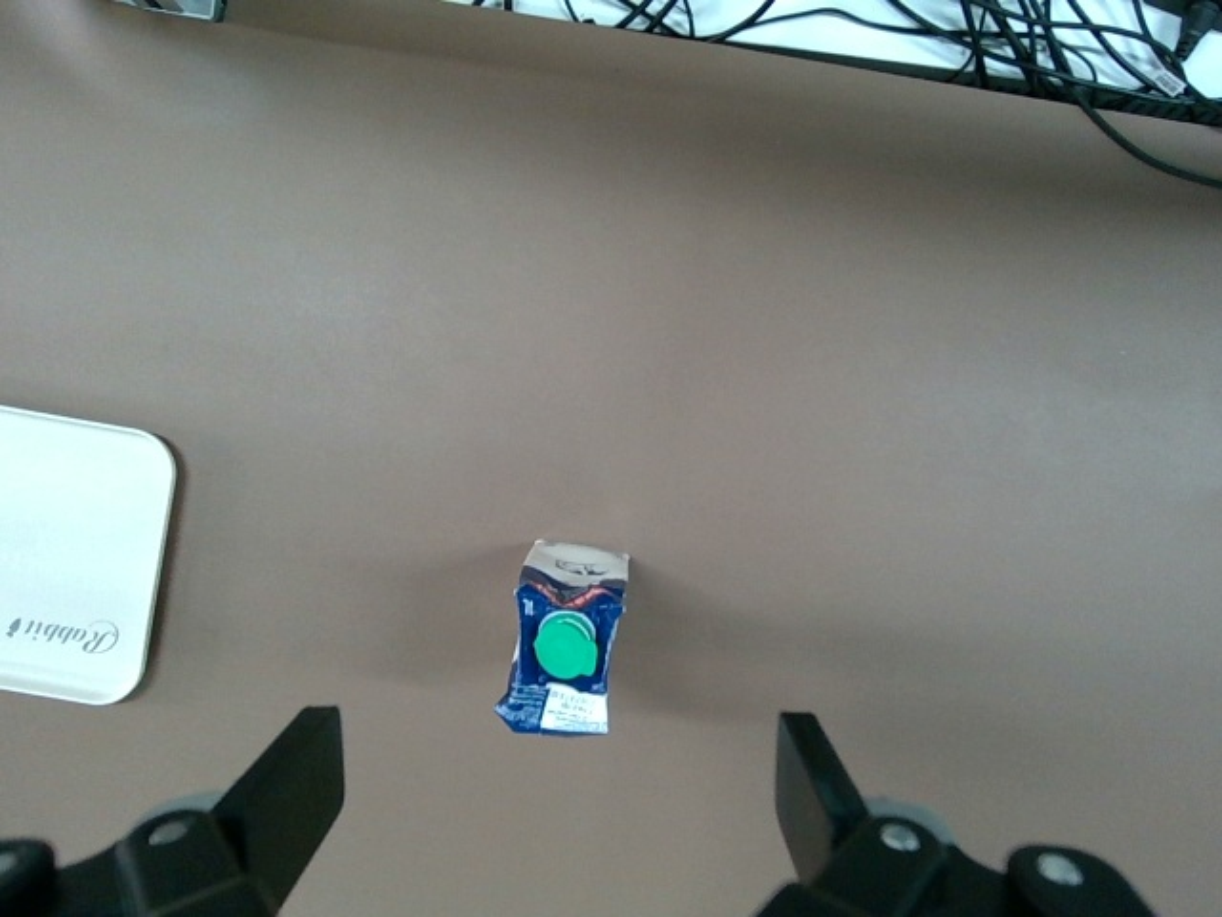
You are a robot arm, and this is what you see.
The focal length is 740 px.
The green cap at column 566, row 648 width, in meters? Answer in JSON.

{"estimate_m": 0.033}

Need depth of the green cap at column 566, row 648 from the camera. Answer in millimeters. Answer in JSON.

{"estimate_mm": 400}

